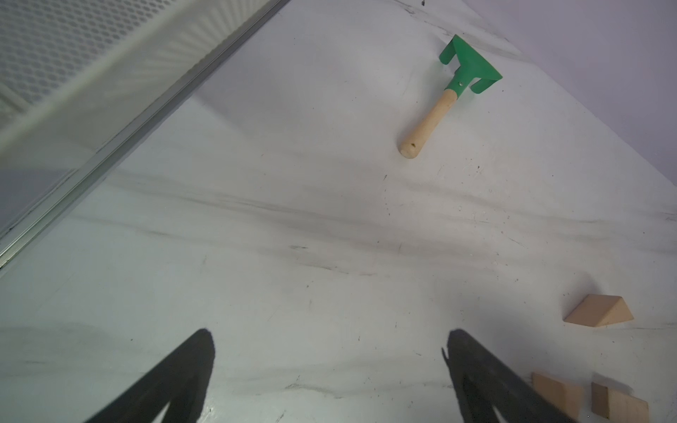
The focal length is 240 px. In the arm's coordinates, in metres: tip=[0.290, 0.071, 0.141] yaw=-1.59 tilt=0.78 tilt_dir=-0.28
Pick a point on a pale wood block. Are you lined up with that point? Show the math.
Pale wood block: pixel (603, 310)
Going straight down, the gripper lands at: (298, 308)
Error right in the image ≈ 0.335 m
Error up in the image ≈ -0.010 m
Image right, in the arm's axes = (cos(yaw), sin(yaw)) = (cos(-1.59), sin(-1.59)) = (-0.019, -1.000)
Image up, in the arm's axes = (-sin(yaw), cos(yaw)) = (1.000, -0.019)
Move = error right × image right + error up × image up = 0.335 × (-0.019, -1.000) + (-0.010) × (1.000, -0.019) = (-0.016, -0.335) m
New position = tip + move = (0.290, 0.071) + (-0.016, -0.335) = (0.274, -0.264) m
Distance to move = √((-0.016)² + (-0.335)²) = 0.335 m
Lined up (within 0.02 m)? 0.335 ≥ 0.02, so no
